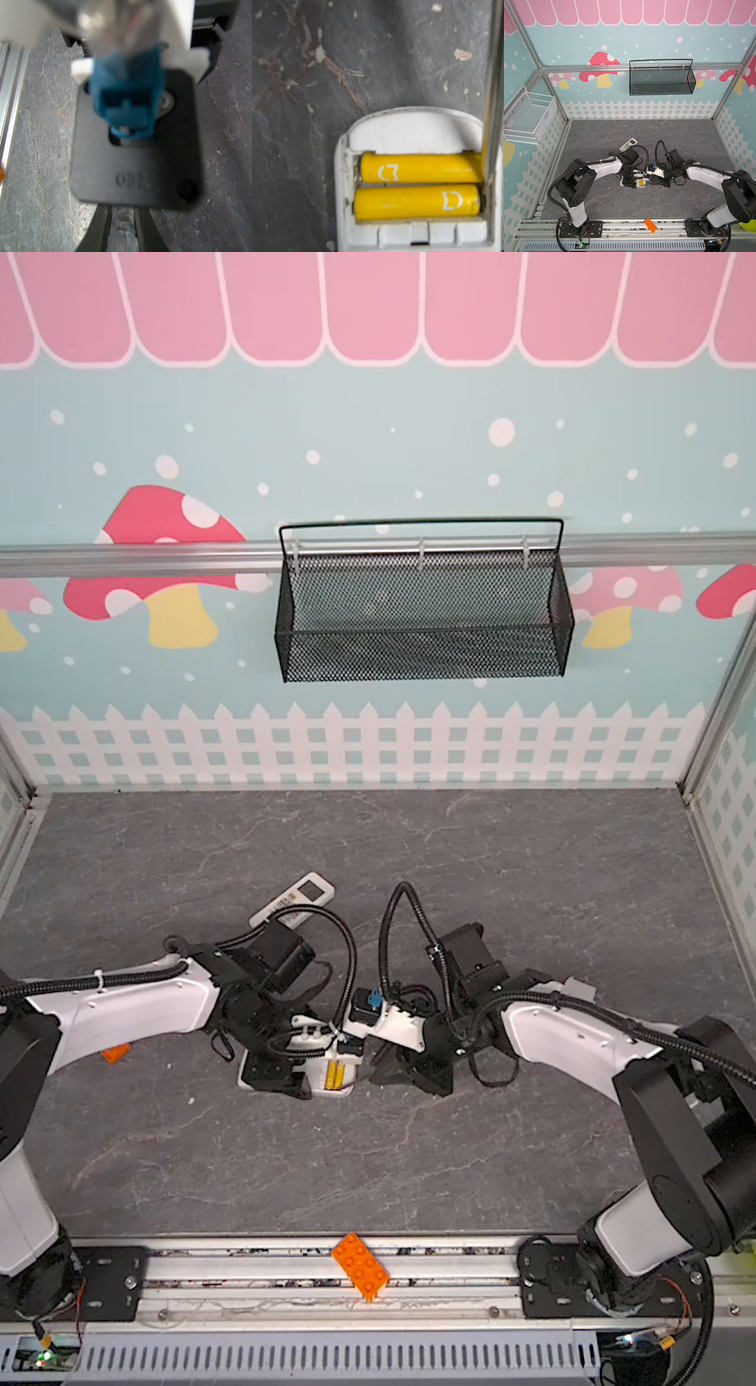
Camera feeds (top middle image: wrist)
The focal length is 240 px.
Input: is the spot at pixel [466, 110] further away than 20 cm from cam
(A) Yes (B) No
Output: (B) No
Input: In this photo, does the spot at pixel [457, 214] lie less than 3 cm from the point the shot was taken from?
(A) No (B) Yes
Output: (A) No
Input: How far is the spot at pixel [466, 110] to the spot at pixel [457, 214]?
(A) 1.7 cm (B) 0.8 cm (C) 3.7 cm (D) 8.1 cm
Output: (C) 3.7 cm
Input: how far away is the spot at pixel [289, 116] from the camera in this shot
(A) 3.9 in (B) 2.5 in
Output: (A) 3.9 in
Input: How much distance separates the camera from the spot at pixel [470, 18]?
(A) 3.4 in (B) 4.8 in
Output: (A) 3.4 in
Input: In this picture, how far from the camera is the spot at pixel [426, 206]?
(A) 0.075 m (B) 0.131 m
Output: (A) 0.075 m
